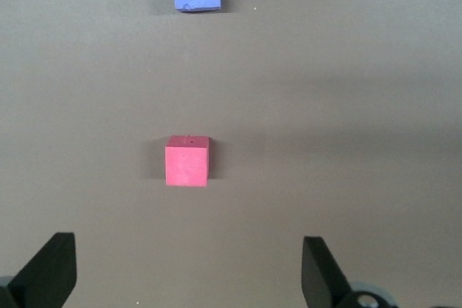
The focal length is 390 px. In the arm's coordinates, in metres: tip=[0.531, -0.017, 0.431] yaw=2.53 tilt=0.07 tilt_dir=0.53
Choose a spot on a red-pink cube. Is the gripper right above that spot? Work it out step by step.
Red-pink cube: at (185, 152)
Going straight down, the gripper lands at: (215, 109)
Gap right in the picture ≈ -0.043 m
Gap up in the picture ≈ -0.053 m
Picture right, in the arm's axes = (cos(yaw), sin(yaw)) = (cos(2.53), sin(2.53)) = (-0.819, 0.574)
Picture up, in the arm's axes = (-sin(yaw), cos(yaw)) = (-0.574, -0.819)
Move = gap right × picture right + gap up × picture up = -0.043 × (-0.819, 0.574) + (-0.053) × (-0.574, -0.819) = (0.066, 0.019) m
Goal = tip + move = (0.531, -0.017) + (0.066, 0.019) = (0.597, 0.002) m
Length of the move = √(0.066² + 0.019²) = 0.069 m
Lined up (within 0.02 m)? 0.069 ≥ 0.02, so no
